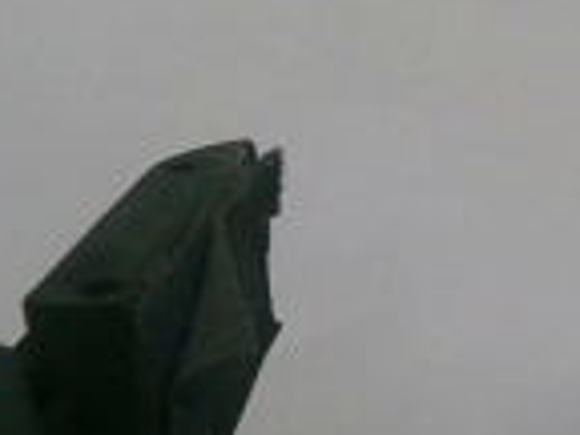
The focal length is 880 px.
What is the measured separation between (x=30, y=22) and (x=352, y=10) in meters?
0.086

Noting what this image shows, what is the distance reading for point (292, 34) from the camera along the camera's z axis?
0.250 meters

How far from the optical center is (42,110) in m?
0.228

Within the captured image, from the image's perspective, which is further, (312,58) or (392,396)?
(312,58)

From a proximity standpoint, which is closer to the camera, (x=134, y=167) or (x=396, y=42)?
(x=134, y=167)

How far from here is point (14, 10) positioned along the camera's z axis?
259mm

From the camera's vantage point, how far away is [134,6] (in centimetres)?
26.0

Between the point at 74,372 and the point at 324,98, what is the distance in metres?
0.159

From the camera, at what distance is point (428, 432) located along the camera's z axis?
16.0 cm

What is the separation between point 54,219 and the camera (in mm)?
202

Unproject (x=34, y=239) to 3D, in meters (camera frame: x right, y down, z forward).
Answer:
(-0.052, 0.005, 0.198)

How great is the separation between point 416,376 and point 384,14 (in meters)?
0.127

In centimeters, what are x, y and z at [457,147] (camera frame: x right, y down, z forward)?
(4.2, -1.8, 21.6)

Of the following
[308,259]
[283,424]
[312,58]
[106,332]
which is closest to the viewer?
[106,332]

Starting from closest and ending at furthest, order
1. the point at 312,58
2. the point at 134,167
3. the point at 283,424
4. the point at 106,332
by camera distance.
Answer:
1. the point at 106,332
2. the point at 283,424
3. the point at 134,167
4. the point at 312,58

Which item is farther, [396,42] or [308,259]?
[396,42]

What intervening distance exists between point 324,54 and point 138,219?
6.23 inches

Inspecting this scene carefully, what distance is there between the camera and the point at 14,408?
75 mm

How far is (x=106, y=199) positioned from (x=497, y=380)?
95 millimetres

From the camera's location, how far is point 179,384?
86mm

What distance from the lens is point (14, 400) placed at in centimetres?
7.5

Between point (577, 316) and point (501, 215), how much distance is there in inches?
1.28

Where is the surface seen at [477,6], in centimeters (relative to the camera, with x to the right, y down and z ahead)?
(5.6, -6.4, 26.0)
